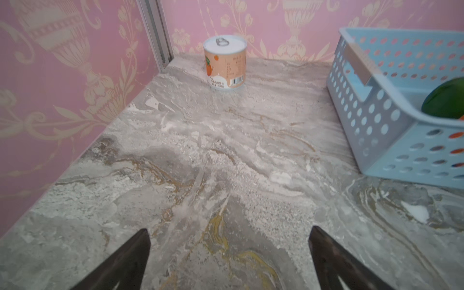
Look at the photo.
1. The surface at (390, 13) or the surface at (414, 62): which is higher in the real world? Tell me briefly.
The surface at (390, 13) is higher.
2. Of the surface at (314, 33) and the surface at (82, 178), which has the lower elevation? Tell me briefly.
The surface at (82, 178) is lower.
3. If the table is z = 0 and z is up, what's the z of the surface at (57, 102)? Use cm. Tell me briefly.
Its height is 3.3 centimeters.
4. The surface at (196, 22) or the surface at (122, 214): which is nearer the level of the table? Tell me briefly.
The surface at (122, 214) is lower.
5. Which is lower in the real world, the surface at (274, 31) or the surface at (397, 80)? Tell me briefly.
The surface at (397, 80) is lower.
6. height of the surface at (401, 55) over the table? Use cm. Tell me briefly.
It's 5.6 centimeters up.
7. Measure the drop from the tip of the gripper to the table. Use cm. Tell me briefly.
The tips are 5.7 centimeters up.
